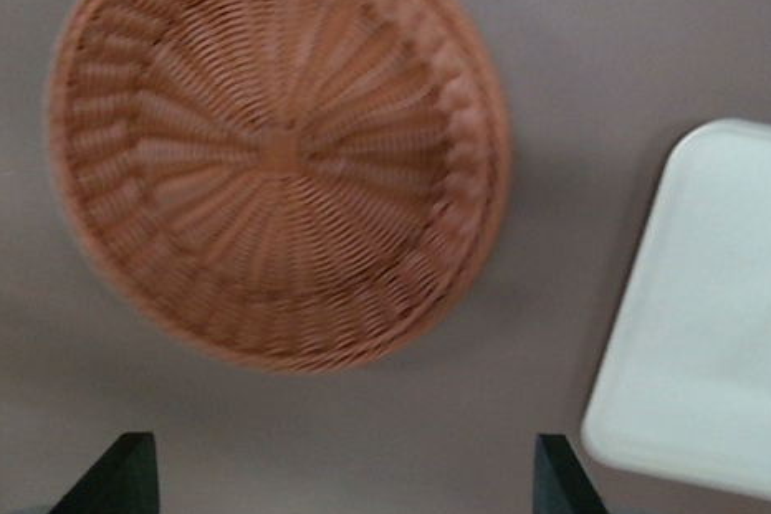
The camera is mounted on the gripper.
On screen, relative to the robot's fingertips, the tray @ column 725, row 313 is higher.
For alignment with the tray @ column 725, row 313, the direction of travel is right.
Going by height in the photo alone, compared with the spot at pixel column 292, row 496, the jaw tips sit higher.
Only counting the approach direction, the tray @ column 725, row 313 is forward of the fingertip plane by 284 millimetres.
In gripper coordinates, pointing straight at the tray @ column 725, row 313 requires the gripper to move down.
